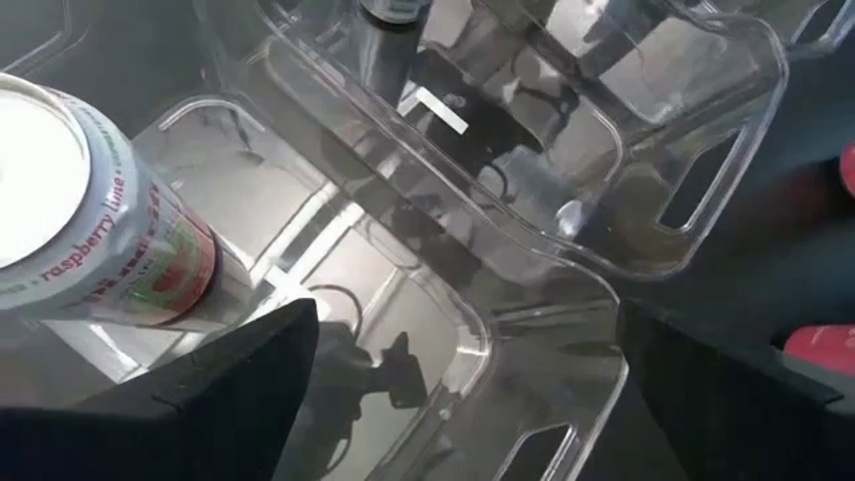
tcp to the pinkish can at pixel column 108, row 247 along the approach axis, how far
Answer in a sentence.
To be level with the pinkish can at pixel column 108, row 247, the gripper must still advance 15 millimetres.
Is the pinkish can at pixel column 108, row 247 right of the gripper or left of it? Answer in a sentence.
Relative to the end effector, the pinkish can at pixel column 108, row 247 falls on the left.
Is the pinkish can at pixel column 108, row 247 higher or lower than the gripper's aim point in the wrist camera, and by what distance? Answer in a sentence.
Seen from the wrist camera, the pinkish can at pixel column 108, row 247 sits off the gripper axis vertically, at 14 millimetres up.
